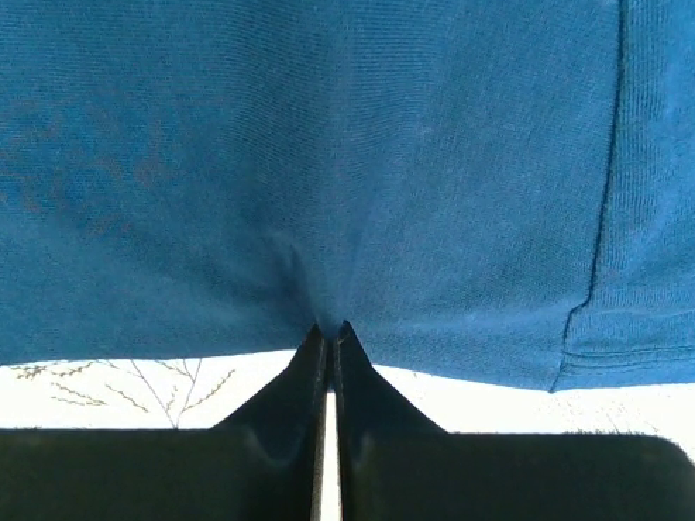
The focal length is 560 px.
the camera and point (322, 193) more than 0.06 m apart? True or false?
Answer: true
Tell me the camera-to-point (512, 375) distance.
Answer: about 0.166 m
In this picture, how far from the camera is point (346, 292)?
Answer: about 0.138 m
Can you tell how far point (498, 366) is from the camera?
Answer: about 0.163 m
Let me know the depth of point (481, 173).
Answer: about 0.119 m
